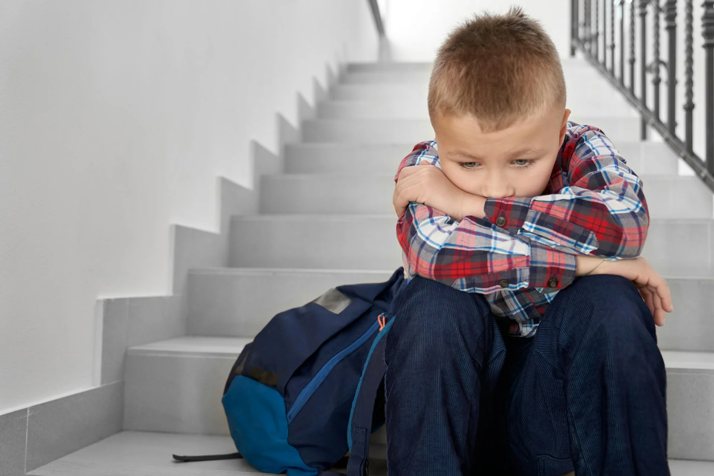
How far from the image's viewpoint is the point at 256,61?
2127mm

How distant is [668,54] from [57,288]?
5.69 feet

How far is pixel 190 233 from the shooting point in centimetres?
153

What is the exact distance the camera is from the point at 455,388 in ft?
2.29

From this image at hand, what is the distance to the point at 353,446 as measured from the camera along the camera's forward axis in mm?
852

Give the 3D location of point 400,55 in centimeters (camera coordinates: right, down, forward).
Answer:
(37, -153, 521)

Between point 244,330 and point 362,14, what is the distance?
343 centimetres

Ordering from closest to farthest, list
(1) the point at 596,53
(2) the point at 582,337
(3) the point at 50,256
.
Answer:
(2) the point at 582,337 → (3) the point at 50,256 → (1) the point at 596,53

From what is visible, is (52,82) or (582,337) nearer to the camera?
(582,337)

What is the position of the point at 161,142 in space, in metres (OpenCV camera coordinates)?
(-0.44, -0.22, 1.42)

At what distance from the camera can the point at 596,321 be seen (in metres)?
0.69

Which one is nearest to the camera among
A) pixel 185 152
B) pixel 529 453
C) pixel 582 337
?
pixel 582 337

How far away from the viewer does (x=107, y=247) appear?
1192 mm

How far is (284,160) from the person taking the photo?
2348 mm

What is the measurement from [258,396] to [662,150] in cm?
164

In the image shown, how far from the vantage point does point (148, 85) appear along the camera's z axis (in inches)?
53.2

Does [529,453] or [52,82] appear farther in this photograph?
[52,82]

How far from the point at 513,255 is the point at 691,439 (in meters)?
0.57

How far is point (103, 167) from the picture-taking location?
1175 millimetres

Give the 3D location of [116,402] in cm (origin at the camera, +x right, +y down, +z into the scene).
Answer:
(-47, 32, 121)

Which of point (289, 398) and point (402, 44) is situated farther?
point (402, 44)

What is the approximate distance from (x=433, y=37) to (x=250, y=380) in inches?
185

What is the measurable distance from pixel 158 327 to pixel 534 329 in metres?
0.85
